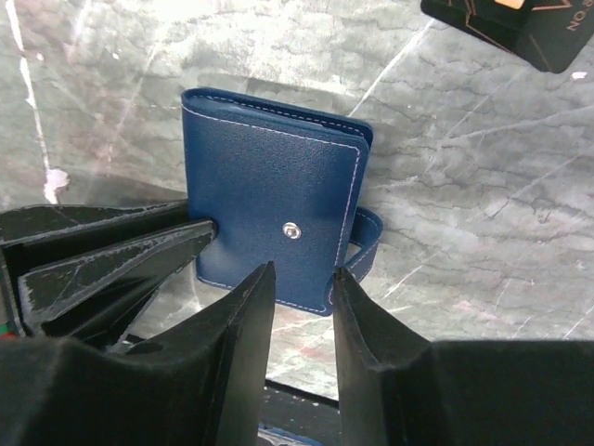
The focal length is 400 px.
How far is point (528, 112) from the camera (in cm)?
14.6
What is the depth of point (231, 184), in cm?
17.5
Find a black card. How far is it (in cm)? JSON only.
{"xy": [540, 30], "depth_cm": 12.8}
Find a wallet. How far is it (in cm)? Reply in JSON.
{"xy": [276, 155], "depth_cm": 16.1}
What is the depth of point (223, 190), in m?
0.18
